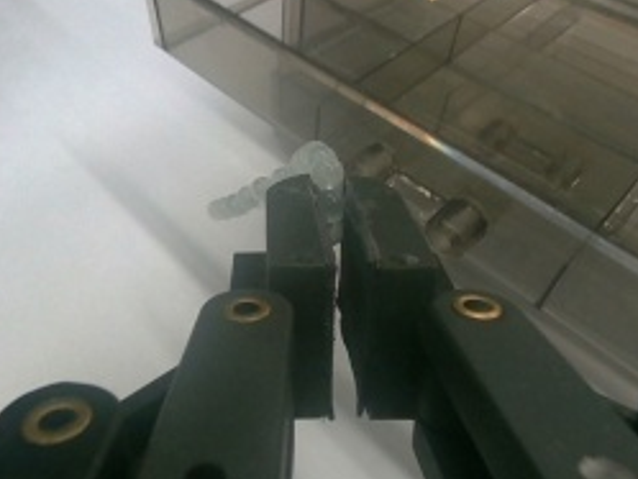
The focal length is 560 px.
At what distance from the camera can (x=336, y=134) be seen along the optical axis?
0.479 feet

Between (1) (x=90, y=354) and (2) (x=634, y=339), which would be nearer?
(2) (x=634, y=339)

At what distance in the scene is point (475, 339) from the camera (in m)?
0.07

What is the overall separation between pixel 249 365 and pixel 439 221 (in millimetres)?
73

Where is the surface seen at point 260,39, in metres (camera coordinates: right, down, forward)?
(-0.016, -0.053, 0.146)

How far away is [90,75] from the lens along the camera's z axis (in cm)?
28.9

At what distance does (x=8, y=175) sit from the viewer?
23.8 cm

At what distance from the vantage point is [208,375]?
6.2 centimetres

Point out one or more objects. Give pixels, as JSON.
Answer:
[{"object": "box", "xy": [513, 85]}]

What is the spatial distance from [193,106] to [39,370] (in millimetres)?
150

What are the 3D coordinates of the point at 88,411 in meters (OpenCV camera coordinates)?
(-0.025, 0.018, 0.058)

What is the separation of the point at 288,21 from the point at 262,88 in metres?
0.08

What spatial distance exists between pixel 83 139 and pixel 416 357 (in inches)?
8.84

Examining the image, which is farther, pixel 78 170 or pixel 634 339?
pixel 78 170

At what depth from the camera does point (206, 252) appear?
0.725 ft

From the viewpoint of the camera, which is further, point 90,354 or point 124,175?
point 124,175

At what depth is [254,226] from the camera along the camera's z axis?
0.23m

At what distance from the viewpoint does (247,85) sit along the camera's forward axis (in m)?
0.16
